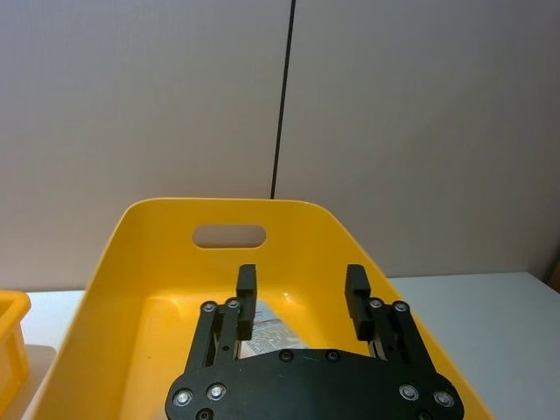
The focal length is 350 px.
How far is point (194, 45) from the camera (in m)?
0.306
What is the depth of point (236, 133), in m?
0.348
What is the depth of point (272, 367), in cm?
11.7
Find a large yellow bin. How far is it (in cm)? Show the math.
Location: (14, 302)
Endpoints: (15, 291), (15, 393)
Size in the image = 393 − 291 = 102 px
Real size ≈ 7.9 cm
Depth = focal length × real size / size in the image = 350 × 7.9 / 102 = 27.1 cm
